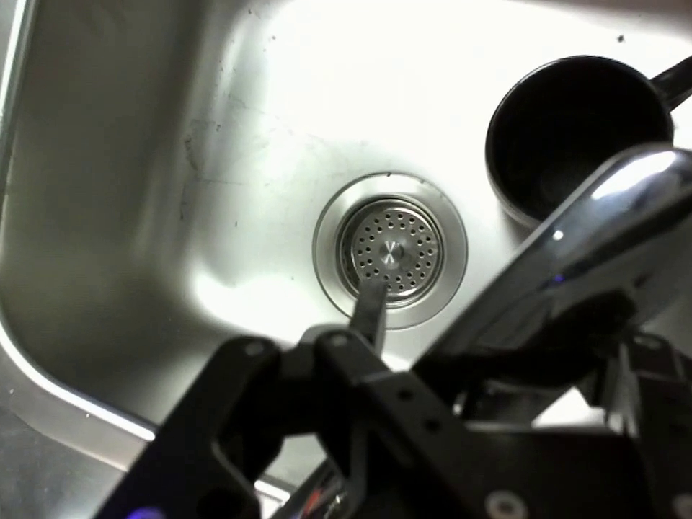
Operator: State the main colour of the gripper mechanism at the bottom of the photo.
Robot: Black
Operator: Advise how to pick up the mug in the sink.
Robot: Grasp it securely by its handle or rim and lift it slowly, keeping it clear of the shiny object beside it.
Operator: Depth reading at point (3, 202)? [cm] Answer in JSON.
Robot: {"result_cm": 32.2}
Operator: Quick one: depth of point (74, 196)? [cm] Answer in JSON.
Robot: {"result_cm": 36.8}
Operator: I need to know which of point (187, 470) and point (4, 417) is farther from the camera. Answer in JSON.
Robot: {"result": "point (4, 417)"}
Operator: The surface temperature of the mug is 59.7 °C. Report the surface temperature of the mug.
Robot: 59.7 °C
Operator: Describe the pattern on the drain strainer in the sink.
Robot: Small round holes
